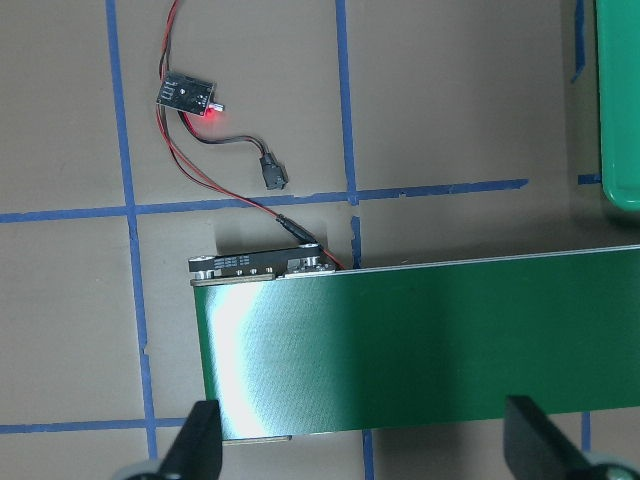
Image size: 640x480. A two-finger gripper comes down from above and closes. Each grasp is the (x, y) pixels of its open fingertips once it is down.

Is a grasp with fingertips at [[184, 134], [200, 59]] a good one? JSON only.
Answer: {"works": true}

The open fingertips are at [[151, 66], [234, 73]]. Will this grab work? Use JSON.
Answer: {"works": false, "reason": "slips"}

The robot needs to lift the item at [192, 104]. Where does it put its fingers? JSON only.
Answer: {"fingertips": [[185, 123], [199, 70]]}

